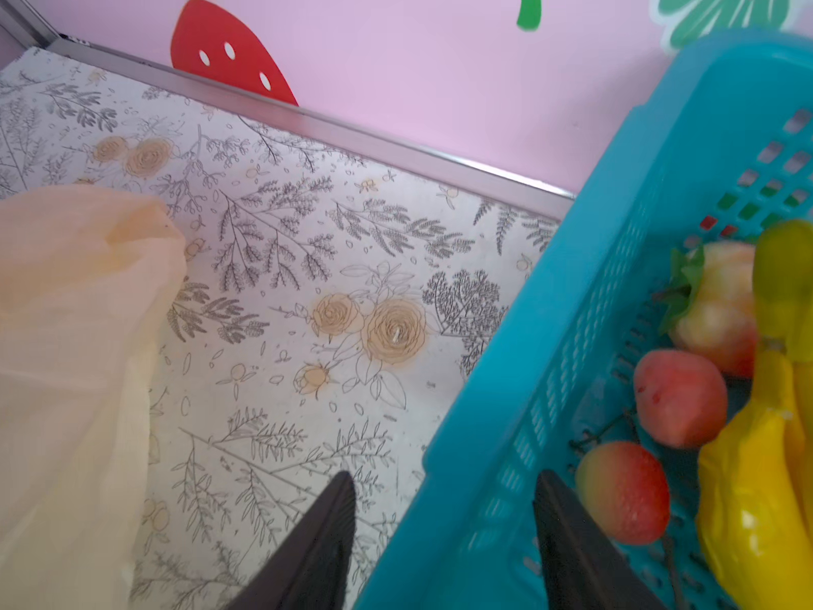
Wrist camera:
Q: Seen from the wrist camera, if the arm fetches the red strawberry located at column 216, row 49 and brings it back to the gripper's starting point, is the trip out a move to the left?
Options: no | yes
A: yes
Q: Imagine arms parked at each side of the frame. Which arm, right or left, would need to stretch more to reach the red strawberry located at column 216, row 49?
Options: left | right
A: right
